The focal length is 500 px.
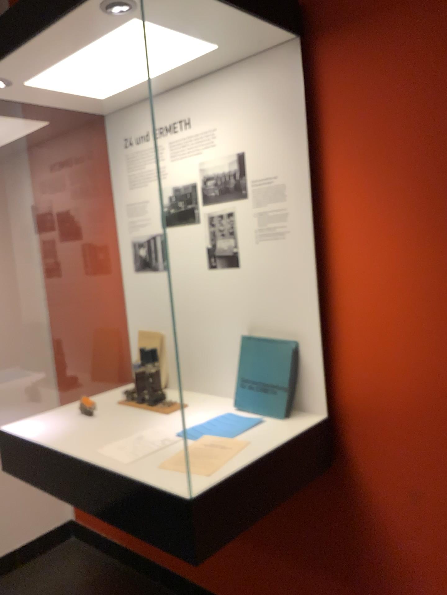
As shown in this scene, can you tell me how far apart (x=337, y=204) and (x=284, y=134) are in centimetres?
26

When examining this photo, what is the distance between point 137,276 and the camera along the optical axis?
6.63 feet

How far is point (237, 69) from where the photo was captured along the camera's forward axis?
61.1 inches

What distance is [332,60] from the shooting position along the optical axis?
4.48ft

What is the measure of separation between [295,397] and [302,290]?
1.09 feet

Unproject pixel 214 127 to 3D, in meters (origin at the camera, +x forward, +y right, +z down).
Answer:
(1.65, -0.03, -0.54)

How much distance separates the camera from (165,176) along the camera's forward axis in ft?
5.97

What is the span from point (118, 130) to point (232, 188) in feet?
2.07

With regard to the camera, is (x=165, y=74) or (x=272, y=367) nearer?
(x=272, y=367)

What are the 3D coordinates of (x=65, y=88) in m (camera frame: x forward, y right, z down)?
(2.34, -0.73, -0.94)

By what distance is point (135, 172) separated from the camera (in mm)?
1920

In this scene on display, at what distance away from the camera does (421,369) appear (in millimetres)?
1301

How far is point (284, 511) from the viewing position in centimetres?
166

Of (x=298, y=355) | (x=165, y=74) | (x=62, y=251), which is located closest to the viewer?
(x=298, y=355)

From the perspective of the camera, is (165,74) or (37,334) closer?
(165,74)

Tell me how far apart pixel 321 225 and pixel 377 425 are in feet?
1.92

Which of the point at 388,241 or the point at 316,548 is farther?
the point at 316,548

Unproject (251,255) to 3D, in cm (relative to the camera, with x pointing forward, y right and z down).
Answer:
(161, 9, -11)

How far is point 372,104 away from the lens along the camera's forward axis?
1.30 meters

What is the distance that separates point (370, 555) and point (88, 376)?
145 cm

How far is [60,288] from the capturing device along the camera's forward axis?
2.42 metres

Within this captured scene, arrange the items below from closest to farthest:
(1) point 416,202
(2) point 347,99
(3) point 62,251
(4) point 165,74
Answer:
(1) point 416,202 → (2) point 347,99 → (4) point 165,74 → (3) point 62,251

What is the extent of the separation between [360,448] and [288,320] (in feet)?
1.38
